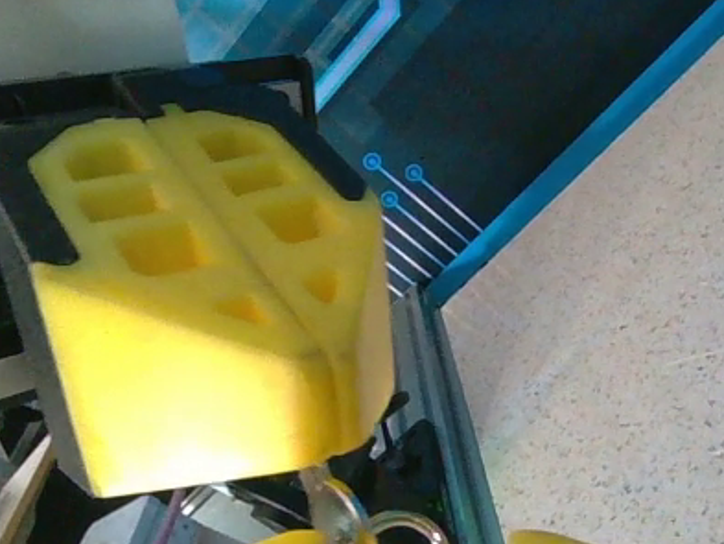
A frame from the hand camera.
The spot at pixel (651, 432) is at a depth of 40 cm.
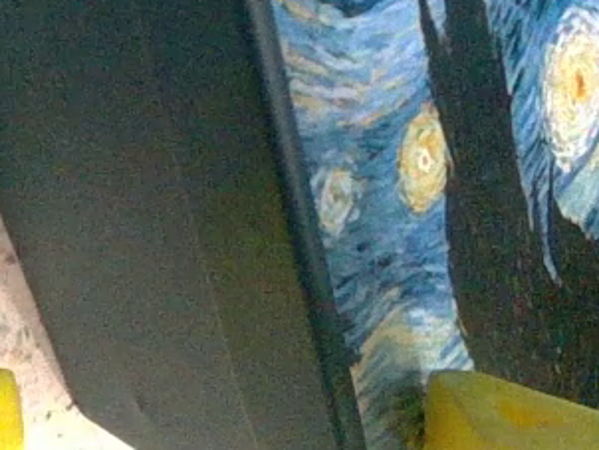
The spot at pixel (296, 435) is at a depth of 9 cm.
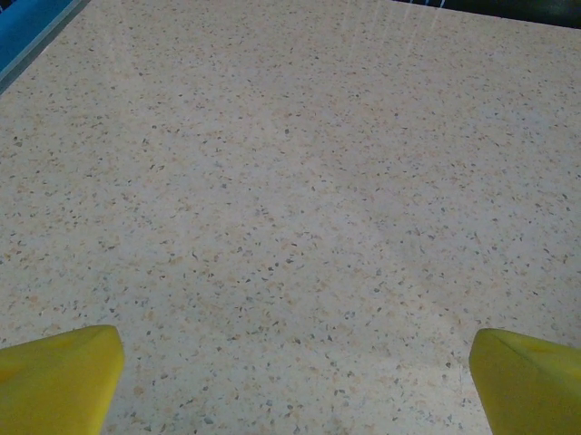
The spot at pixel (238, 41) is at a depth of 34 cm.
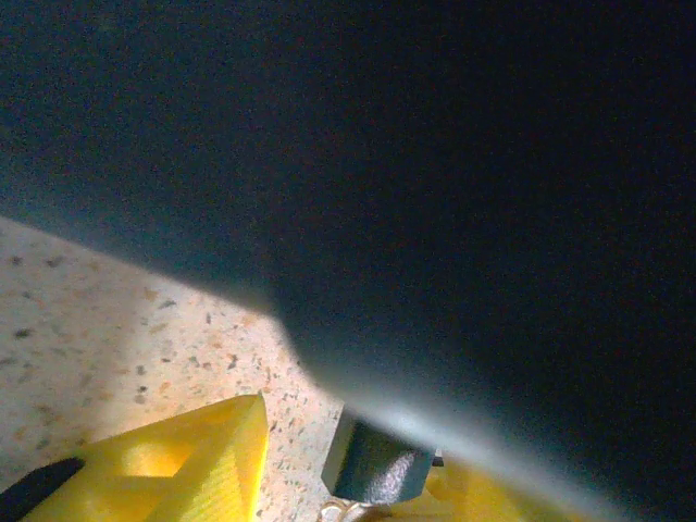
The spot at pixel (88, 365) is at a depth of 7 cm.
